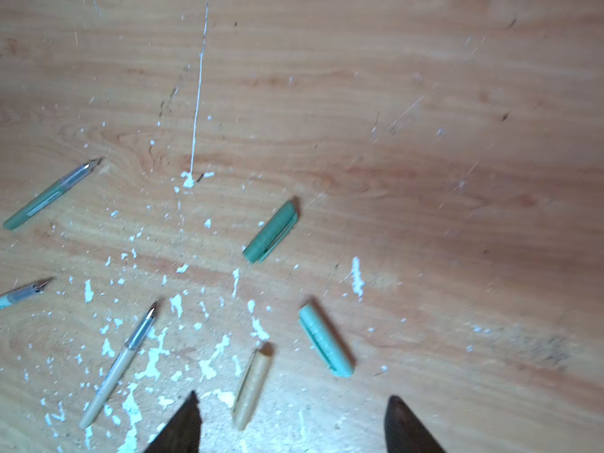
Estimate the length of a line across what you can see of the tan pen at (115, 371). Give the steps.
True size ≈ 12.5 cm
Edges: (82, 428), (157, 303)
Apparent size = √((157 - 82)² + (428 - 303)²) = 146 px
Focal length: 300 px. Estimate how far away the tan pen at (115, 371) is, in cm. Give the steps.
Depth = focal length · true size / apparent size = 300 · 12.5 / 146 = 25.7 cm
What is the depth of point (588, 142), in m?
0.219
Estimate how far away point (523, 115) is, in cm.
23.1
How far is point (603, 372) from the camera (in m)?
0.200
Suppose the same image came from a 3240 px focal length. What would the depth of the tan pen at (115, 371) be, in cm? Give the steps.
Depth = focal length · true size / apparent size = 3240 · 12.5 / 146 = 277.4 cm
